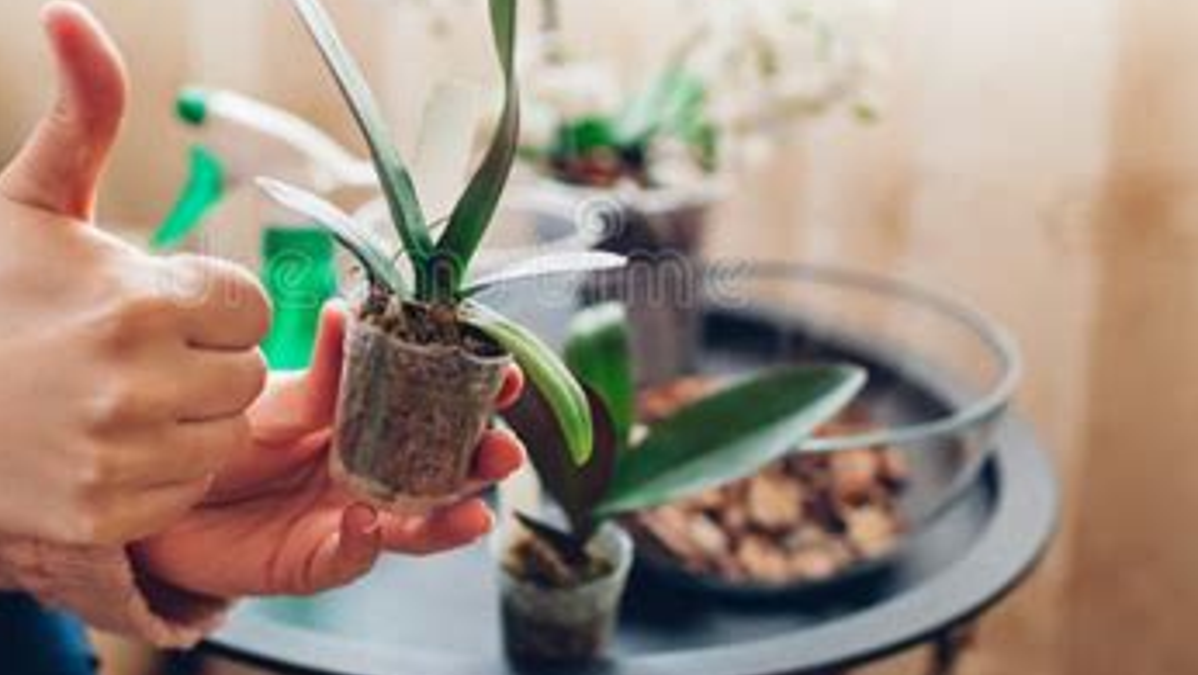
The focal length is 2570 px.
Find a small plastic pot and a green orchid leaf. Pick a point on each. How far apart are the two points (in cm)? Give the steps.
Small plastic pot: at (410, 417), depth ≈ 75.5 cm
Green orchid leaf: at (503, 25), depth ≈ 74.7 cm
Gap in the image plane ≈ 11.7 cm
Depth gap = 75.5 - 74.7 = 0.8 cm
Distance = √(gap in the image plane² + depth gap²) = √(11.7² + 0.8²) = 11.7 cm
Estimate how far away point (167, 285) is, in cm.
69.5
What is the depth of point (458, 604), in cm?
99.2
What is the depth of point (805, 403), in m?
0.946
